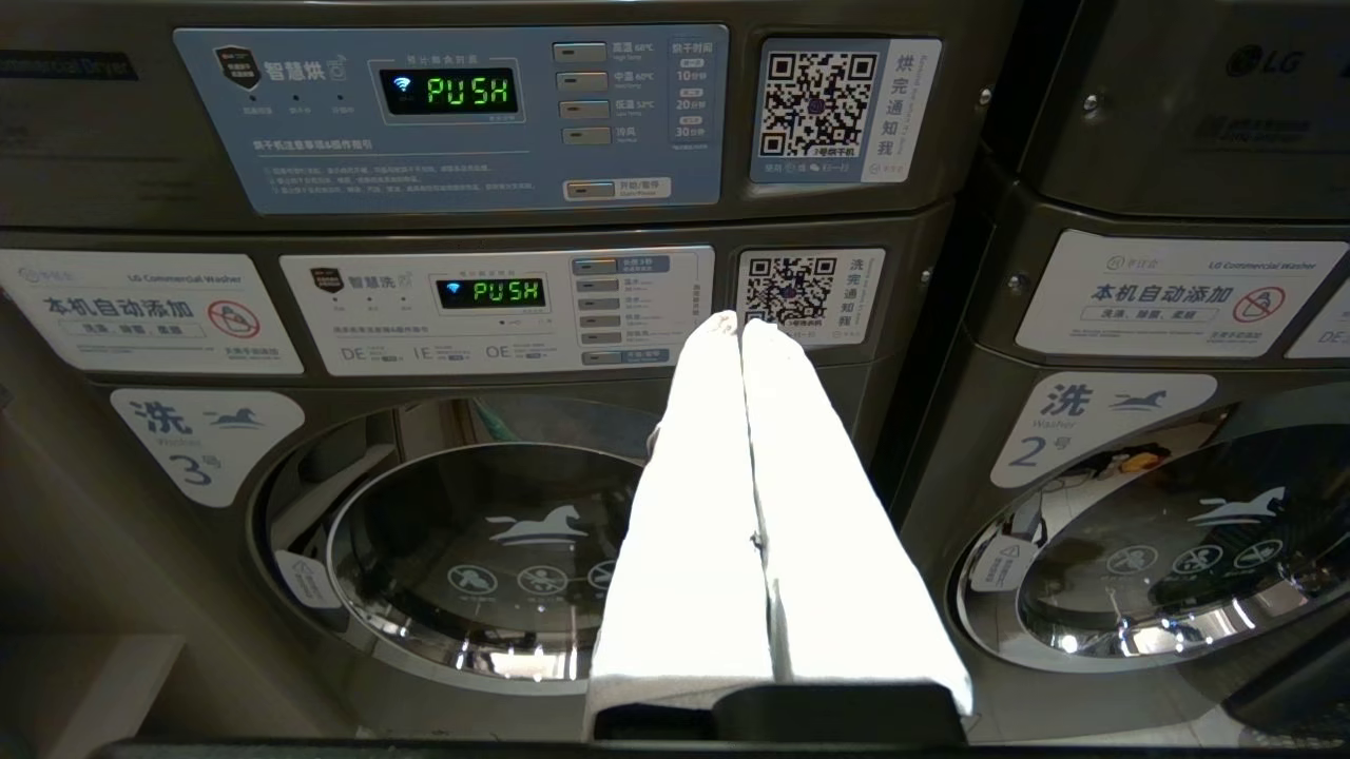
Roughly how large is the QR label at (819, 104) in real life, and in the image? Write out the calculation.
Actual size: about 6.4 cm
Edge pixels: (762, 104), (869, 104)
Size in the image = 869 - 762 = 107 px
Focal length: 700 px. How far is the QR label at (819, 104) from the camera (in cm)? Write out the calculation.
Depth = focal length * actual size / size in the image = 700 * 6.4 / 107 = 41.9 cm
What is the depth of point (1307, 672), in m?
1.067
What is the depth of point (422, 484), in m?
0.649
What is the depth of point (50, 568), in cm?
72.6
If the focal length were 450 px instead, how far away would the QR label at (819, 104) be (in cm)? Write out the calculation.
Depth = focal length * actual size / size in the image = 450 * 6.4 / 107 = 26.9 cm
